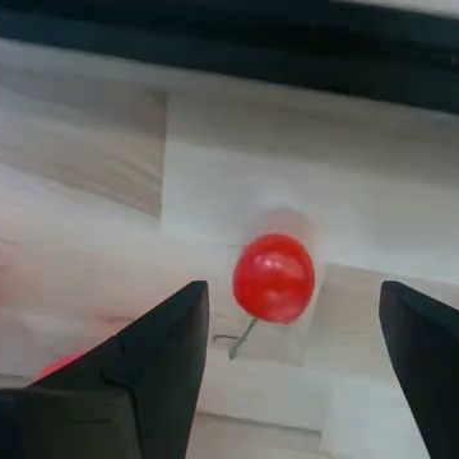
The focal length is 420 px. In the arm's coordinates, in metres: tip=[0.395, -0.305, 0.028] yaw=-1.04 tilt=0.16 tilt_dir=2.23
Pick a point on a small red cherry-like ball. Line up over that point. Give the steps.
Small red cherry-like ball: pixel (273, 277)
Spot straight below the gripper: (308, 279)
Gap right in the picture ≈ -0.010 m
Gap up in the picture ≈ 0.001 m
Picture right, in the arm's axes = (cos(yaw), sin(yaw)) = (cos(-1.04), sin(-1.04)) = (0.506, -0.862)
Picture up, in the arm's axes = (-sin(yaw), cos(yaw)) = (0.862, 0.506)
Move = gap right × picture right + gap up × picture up = -0.010 × (0.506, -0.862) + 0.001 × (0.862, 0.506) = (-0.004, 0.009) m
Goal = tip + move = (0.395, -0.305) + (-0.004, 0.009) = (0.391, -0.296) m
Distance to move = √((-0.004)² + 0.009²) = 0.010 m
Lined up to begin with (within 0.02 m)? 0.010 < 0.02, so yes
